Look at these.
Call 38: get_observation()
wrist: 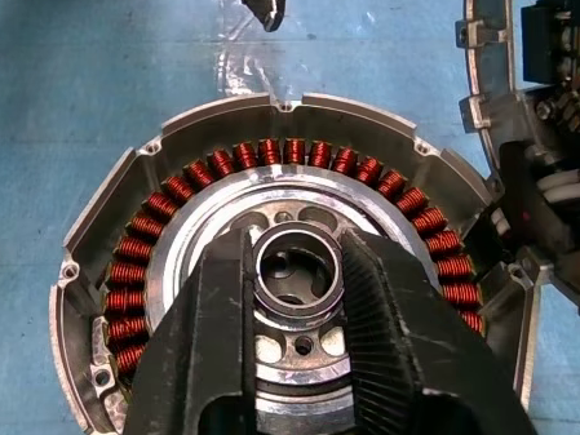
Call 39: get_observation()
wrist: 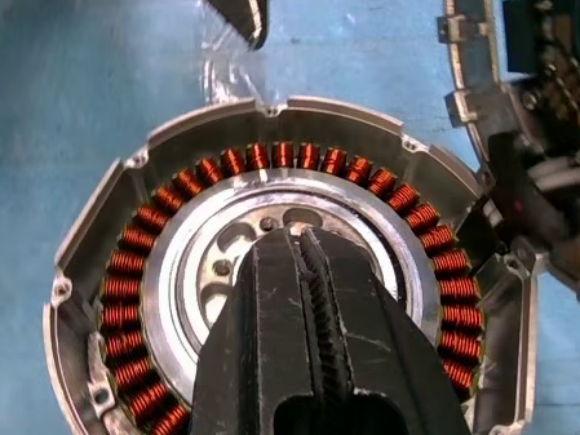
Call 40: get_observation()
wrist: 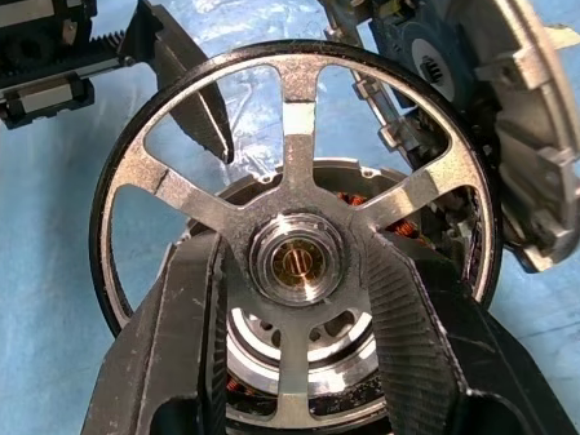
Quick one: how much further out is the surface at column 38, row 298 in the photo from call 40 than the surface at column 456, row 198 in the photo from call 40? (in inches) 3.7
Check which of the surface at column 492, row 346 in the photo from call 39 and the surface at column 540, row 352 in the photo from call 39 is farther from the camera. surface at column 540, row 352 in the photo from call 39
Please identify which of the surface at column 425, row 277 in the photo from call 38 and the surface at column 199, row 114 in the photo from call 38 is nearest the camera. surface at column 425, row 277 in the photo from call 38
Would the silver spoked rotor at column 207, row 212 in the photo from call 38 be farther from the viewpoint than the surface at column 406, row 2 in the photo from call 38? No.
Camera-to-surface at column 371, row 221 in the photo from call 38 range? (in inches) 4.5
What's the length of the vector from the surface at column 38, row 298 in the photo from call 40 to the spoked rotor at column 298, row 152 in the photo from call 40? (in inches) 5.8
